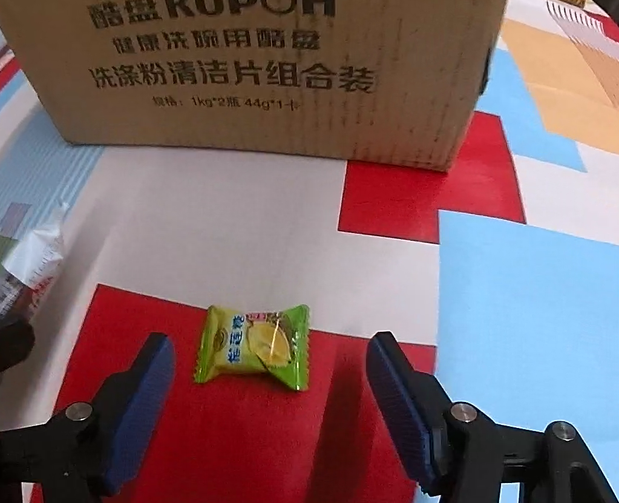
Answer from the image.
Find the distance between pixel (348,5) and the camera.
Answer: Approximately 4.3 inches
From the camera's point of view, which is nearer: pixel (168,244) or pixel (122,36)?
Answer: Pixel (122,36)
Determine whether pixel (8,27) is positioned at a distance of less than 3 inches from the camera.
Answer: No
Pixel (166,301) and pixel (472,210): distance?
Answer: Approximately 5.9 inches
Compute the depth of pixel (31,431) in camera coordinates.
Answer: Approximately 2.4 inches
